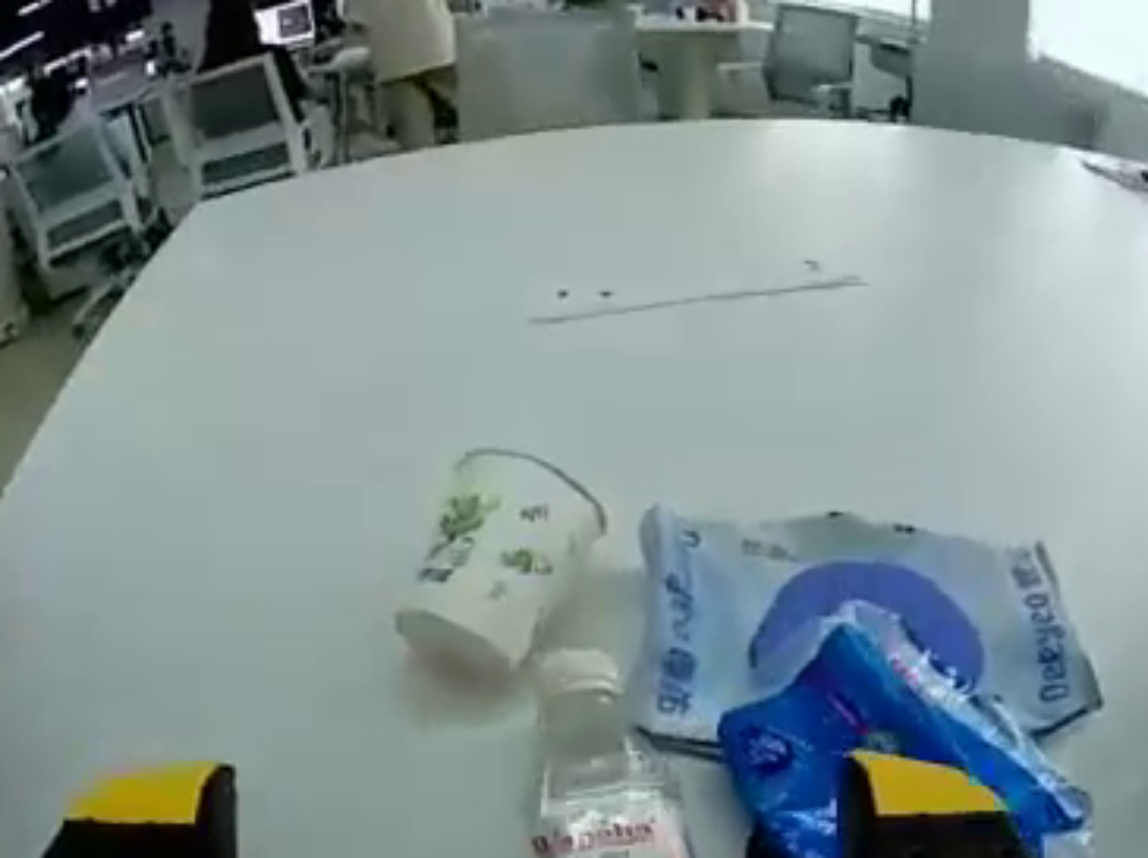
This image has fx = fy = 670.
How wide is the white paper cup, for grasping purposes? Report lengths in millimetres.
55
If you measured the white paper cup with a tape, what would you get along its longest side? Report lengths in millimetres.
93
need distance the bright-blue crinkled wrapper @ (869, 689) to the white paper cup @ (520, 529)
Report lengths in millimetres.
147
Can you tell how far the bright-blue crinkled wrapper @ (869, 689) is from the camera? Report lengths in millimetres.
202
